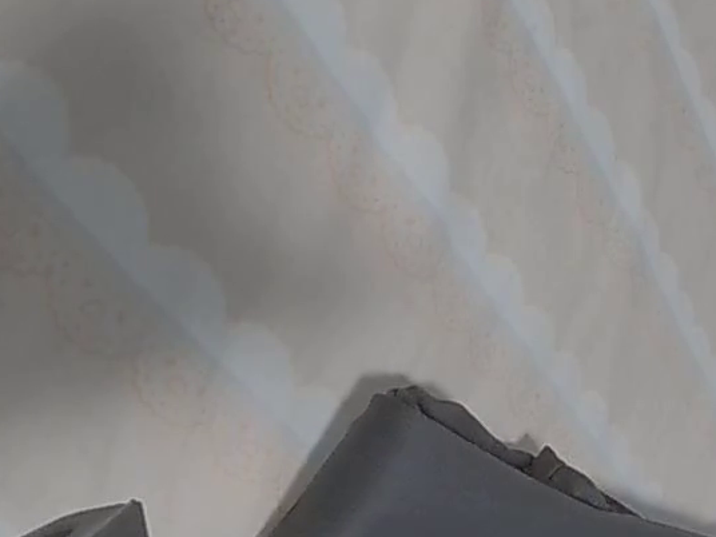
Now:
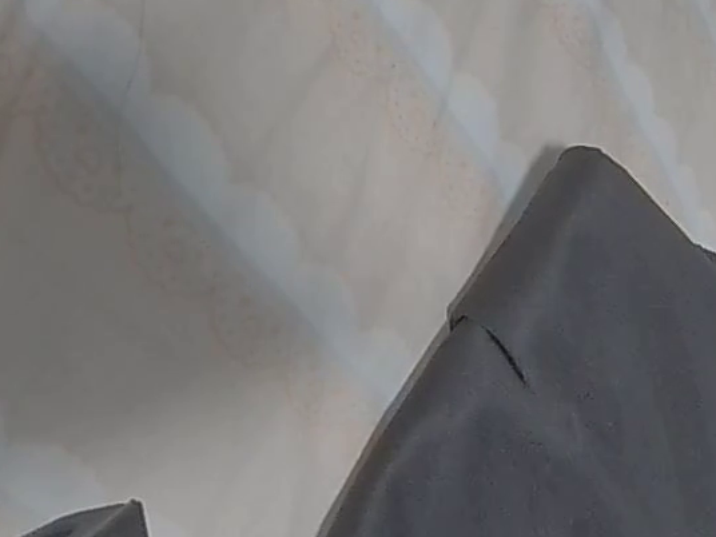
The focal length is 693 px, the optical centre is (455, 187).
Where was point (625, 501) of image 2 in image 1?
out of view
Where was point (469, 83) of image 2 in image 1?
[246, 330]
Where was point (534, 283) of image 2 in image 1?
out of view
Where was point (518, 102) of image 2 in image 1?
[318, 337]
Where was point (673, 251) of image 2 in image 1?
[510, 489]
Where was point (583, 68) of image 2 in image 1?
[414, 277]
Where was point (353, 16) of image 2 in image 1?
[80, 284]
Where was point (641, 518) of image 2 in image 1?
out of view
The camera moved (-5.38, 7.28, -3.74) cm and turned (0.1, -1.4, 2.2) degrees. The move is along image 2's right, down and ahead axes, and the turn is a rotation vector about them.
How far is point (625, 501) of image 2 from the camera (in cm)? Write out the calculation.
Same point in image 1: out of view, so can't triangulate
Depth by eye ≈ 24.0 cm
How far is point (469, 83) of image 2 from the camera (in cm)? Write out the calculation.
Same point in image 1: (246, 330)
Lens distortion: small
Without the rotation = (246, 330) rotated by (-0.1, 1.4, -2.2) degrees = (270, 338)
Shift in y = 338 − 83 = 255 px
Pixels from centre = 338 − 187 = 151 px
Depth = (focal length × move down − pixels from centre × move ahead) / shift = (693 × 7.28 − 151 × (-3.74)) / 255 = (5045.04 − (-564.74)) / 255 = 5609.78 / 255 = 22.0 cm
